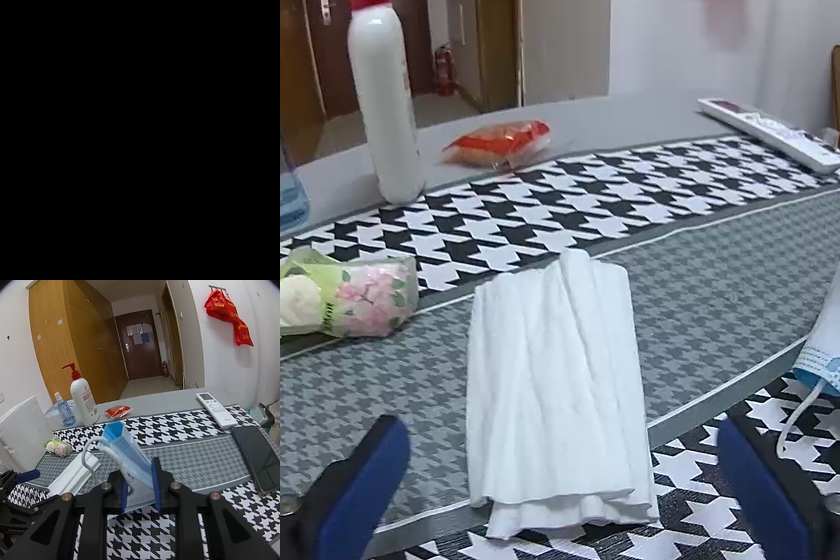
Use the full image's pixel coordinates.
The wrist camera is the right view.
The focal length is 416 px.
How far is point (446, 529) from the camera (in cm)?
12.6
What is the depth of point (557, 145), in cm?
35.5
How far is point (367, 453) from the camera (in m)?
0.091
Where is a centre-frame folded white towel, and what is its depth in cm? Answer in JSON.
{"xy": [559, 386], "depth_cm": 14.5}
